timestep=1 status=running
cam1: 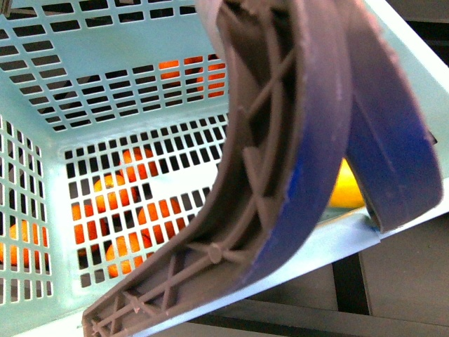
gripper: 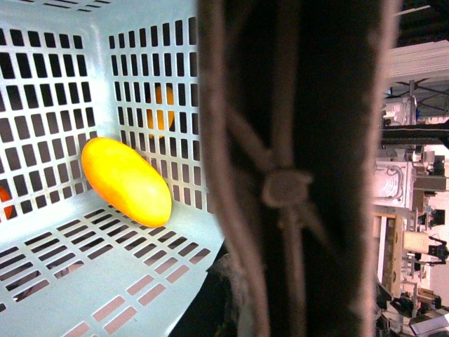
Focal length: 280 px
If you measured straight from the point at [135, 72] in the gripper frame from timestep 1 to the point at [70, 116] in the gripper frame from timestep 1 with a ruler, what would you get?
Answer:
3.3 inches
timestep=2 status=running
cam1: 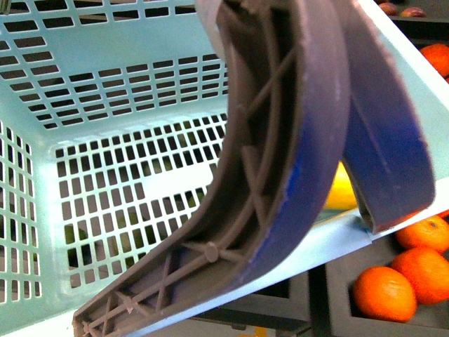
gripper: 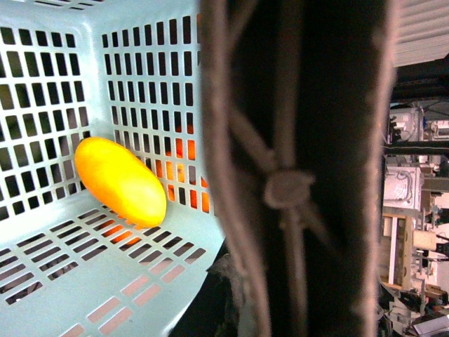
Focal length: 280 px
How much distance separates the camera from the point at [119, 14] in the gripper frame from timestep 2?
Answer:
10.6 inches
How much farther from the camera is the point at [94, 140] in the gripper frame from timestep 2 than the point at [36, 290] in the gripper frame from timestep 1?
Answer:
3.4 inches
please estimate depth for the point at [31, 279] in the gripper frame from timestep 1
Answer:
9.4 inches
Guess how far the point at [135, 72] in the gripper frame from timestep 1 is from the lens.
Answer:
11.3 inches
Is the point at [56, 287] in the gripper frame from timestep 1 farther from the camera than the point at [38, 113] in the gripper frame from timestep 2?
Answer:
no
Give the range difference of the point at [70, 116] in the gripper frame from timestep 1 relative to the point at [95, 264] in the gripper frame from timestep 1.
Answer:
1.5 inches
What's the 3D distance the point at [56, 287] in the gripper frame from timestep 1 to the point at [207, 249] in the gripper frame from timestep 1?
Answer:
5.2 inches
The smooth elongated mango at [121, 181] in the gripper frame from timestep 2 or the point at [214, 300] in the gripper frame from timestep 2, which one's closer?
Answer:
the point at [214, 300] in the gripper frame from timestep 2
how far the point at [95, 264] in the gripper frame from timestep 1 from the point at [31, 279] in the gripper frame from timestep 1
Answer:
2.0 inches
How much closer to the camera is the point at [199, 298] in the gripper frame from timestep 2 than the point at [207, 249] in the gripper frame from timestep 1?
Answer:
7.6 inches
